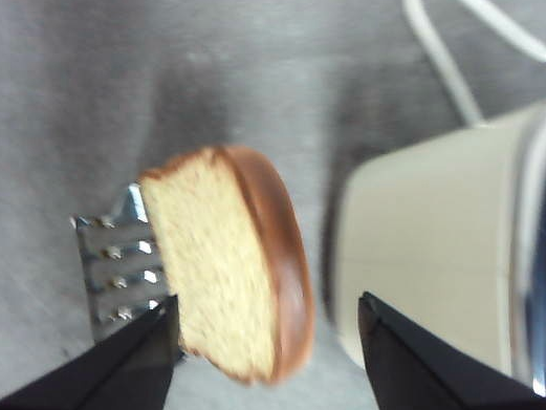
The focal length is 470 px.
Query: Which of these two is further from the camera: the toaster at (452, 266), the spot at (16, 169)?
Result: the spot at (16, 169)
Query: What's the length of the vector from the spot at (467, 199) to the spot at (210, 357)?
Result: roughly 13.4 centimeters
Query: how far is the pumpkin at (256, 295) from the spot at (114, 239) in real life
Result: I can't find the pumpkin in this picture.
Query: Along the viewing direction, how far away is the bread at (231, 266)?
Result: roughly 19.6 centimeters
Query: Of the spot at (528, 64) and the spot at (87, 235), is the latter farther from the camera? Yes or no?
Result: no
